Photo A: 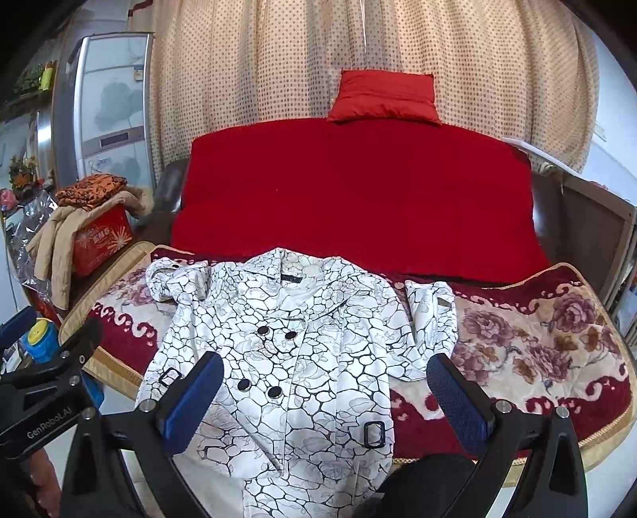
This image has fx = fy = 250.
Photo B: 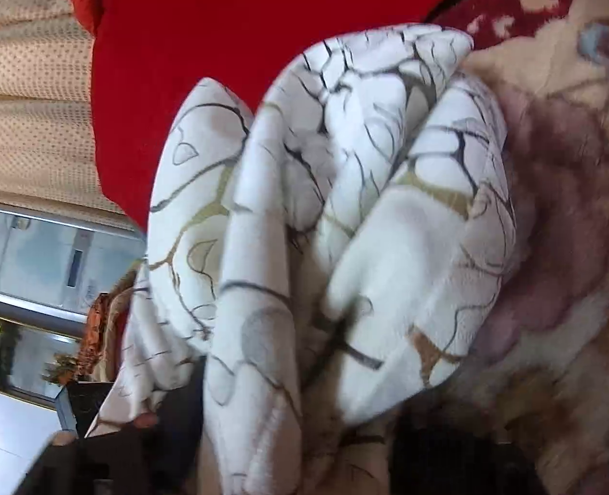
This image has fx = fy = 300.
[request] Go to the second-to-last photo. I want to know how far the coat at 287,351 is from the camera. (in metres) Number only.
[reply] 0.414
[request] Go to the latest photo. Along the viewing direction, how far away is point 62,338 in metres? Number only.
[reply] 1.246
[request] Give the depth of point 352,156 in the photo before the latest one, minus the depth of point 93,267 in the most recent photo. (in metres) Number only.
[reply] -0.444
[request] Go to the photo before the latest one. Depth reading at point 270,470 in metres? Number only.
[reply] 0.259
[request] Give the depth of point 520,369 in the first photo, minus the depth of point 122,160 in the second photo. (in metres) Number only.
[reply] -0.322
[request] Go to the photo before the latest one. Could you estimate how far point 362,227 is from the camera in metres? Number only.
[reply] 0.721
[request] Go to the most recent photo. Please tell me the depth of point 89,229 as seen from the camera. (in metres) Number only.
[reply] 1.212
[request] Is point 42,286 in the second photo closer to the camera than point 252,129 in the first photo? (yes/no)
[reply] no
